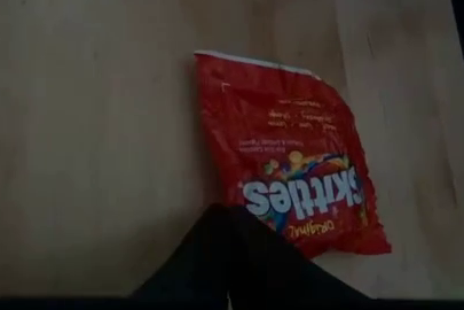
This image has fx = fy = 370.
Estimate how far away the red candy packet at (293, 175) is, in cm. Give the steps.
Physical size: about 6.9 cm
Edges: (261, 62), (316, 255)
Apparent size = sqrt((316 - 261)^2 + (255 - 62)^2) = 201 px
Distance = focal length * physical size / apparent size = 370 * 6.9 / 201 = 12.7 cm
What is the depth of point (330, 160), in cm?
13.4
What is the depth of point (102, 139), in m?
0.102
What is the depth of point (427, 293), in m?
0.176
